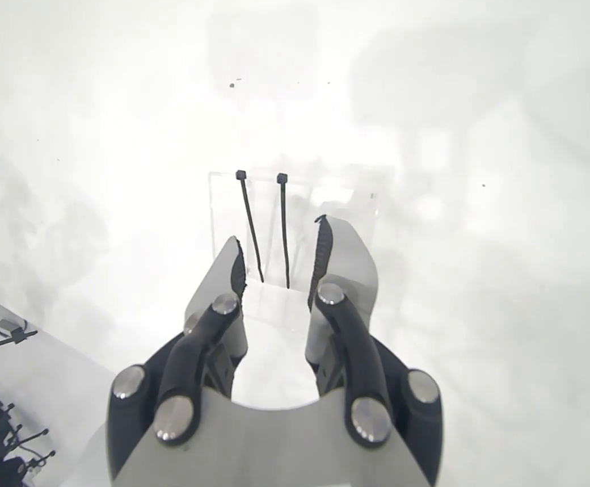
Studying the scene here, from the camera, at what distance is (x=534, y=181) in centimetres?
13.3

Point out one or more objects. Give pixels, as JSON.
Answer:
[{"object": "clear plate", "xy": [345, 200]}]

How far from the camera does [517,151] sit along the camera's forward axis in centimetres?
13.1

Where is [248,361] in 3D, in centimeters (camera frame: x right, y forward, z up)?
(-4.3, 24.3, -11.3)

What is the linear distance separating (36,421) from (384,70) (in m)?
4.89

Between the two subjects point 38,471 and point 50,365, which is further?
point 38,471

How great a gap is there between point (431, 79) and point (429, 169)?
4.3cm

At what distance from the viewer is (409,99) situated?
0.14 metres

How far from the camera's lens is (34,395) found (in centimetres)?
262.4

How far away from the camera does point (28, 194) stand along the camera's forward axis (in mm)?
261

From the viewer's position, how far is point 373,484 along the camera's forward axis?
0.165 ft

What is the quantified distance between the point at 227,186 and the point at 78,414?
3.62 metres

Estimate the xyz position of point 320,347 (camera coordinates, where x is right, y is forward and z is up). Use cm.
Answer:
(0.9, 8.6, -3.5)

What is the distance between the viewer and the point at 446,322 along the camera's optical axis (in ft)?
0.57

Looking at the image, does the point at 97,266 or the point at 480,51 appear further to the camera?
the point at 97,266

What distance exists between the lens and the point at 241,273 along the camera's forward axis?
110 millimetres

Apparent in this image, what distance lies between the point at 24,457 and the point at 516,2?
19.159 ft

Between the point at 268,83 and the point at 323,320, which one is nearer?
the point at 323,320
